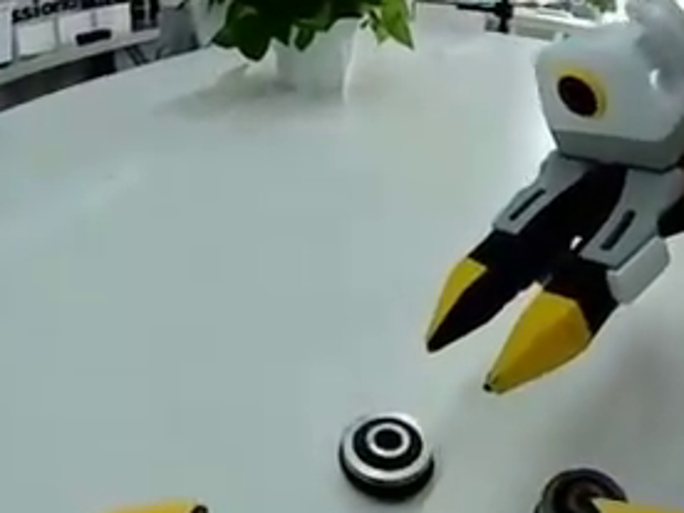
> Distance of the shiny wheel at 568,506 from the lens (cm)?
18.9 cm
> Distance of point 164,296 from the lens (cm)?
36.0 cm
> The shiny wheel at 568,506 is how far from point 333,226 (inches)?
12.0 in
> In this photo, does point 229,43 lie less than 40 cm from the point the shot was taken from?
nope
